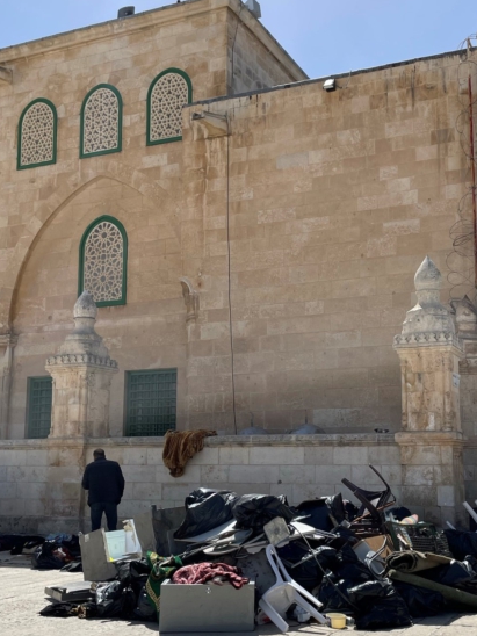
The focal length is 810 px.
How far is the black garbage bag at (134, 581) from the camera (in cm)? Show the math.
Opposite edges: (135, 560), (135, 601)
Physical size ≈ 35.1 cm
Apparent size = 601 − 560 = 41 px
Depth = focal length × physical size ÷ apparent size = 810 × 35.1 ÷ 41 = 693.4 cm
